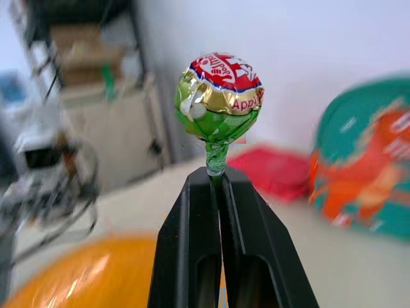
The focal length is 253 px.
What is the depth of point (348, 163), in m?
0.45
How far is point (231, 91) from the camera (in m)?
0.07
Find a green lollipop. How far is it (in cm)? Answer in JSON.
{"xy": [217, 96], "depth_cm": 7.2}
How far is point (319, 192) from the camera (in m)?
0.49
